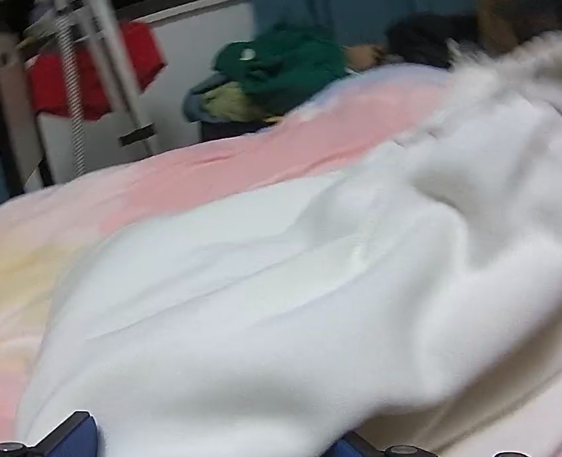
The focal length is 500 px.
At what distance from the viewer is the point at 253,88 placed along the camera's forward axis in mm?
1382

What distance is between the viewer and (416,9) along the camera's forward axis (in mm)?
1806

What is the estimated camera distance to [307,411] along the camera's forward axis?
12.2 cm

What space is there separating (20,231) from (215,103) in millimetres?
1113

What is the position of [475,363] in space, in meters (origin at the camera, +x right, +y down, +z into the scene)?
(0.057, 0.036, 0.131)

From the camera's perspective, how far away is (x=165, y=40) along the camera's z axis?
1735mm

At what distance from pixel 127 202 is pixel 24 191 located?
64.5 centimetres

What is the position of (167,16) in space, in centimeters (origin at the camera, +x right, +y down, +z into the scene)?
(-38.9, -80.6, 170.0)

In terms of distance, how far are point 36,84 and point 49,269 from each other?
1.113 m

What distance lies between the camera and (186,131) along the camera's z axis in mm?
1834

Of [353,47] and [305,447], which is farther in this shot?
[353,47]

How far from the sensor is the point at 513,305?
134 mm

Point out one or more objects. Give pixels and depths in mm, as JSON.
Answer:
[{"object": "white stand", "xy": [115, 47], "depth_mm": 1138}]

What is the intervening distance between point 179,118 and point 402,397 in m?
1.804

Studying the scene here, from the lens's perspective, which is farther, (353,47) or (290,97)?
(353,47)

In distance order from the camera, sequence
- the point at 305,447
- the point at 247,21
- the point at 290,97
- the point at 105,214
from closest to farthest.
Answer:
the point at 305,447
the point at 105,214
the point at 290,97
the point at 247,21

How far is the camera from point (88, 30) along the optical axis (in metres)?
1.215

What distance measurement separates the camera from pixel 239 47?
153.7cm
